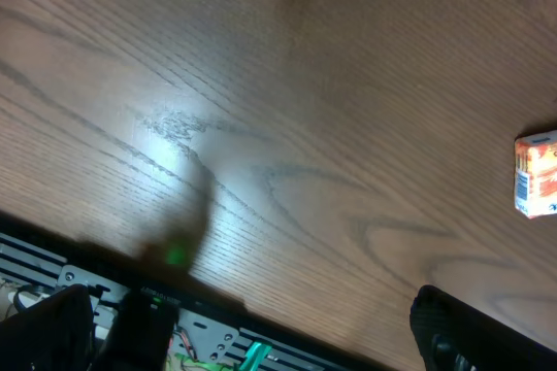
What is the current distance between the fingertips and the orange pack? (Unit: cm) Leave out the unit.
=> 31.4
